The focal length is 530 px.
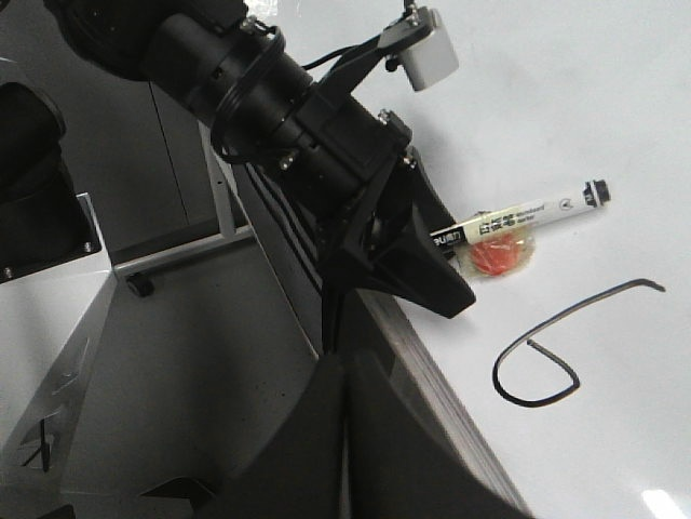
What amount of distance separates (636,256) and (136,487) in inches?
42.86

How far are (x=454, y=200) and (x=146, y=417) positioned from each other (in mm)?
1039

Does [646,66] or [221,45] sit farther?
[646,66]

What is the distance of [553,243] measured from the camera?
309 mm

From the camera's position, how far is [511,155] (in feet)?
1.105

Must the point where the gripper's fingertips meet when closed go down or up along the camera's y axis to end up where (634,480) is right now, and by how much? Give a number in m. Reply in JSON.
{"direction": "down", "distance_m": 0.082}

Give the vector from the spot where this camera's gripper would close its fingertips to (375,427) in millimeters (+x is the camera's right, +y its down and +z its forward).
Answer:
(3, -4, -36)

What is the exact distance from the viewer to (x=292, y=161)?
0.880 feet

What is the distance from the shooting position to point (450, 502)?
0.062 metres

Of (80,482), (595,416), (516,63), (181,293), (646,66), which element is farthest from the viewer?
(181,293)

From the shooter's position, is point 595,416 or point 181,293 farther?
point 181,293

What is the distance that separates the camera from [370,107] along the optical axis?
0.417 m

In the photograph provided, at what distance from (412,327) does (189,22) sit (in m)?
0.219

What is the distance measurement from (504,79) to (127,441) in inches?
43.20

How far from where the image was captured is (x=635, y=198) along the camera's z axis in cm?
29.0

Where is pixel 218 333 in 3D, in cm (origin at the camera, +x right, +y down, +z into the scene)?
(-31.9, 20.8, 128.9)

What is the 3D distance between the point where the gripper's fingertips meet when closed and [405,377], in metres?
0.238

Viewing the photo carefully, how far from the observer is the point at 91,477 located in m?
1.081

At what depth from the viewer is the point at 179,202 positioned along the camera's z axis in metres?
1.254

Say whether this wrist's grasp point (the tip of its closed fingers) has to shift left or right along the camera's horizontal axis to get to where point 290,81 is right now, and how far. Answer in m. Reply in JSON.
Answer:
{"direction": "left", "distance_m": 0.029}

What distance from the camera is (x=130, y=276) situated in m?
1.332

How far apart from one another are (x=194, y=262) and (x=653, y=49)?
4.109 feet

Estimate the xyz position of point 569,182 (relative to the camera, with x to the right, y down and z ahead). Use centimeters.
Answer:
(12.9, -3.9, 31.2)

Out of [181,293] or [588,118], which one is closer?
[588,118]

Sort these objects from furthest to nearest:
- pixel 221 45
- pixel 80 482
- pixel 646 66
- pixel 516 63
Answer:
pixel 80 482
pixel 516 63
pixel 646 66
pixel 221 45

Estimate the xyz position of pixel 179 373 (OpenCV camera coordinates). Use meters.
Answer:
(-0.393, 0.289, 1.226)

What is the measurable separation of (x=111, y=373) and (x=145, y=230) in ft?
1.110
